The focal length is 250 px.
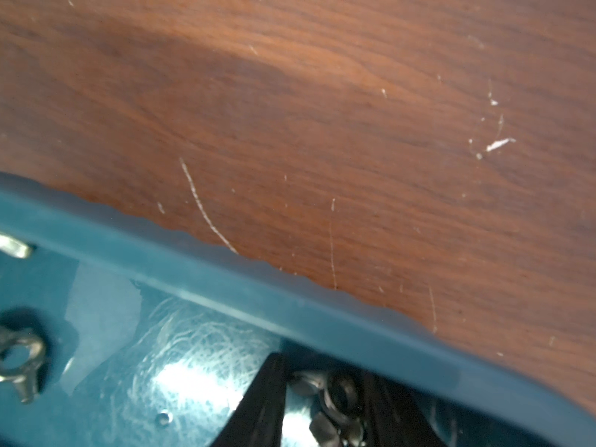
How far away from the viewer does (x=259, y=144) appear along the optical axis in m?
0.106

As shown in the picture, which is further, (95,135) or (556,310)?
(95,135)

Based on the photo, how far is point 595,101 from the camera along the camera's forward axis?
91mm

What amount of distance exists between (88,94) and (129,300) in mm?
84

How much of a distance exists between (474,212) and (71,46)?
0.182 metres

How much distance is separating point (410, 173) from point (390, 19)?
0.060m

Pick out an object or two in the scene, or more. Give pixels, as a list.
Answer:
- wing nut [336,400]

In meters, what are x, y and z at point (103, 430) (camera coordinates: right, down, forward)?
(-0.079, 0.078, 0.106)

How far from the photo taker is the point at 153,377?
10.4 centimetres

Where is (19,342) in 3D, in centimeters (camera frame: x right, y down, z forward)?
(-11.3, 4.5, 10.9)

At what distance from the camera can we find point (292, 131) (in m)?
0.104

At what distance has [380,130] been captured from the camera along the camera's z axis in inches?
3.95

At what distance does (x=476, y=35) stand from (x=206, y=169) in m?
0.121

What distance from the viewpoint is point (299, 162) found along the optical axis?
0.340 feet

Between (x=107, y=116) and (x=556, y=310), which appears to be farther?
(x=107, y=116)

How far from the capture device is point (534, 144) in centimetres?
9.4

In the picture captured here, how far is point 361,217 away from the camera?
0.329ft
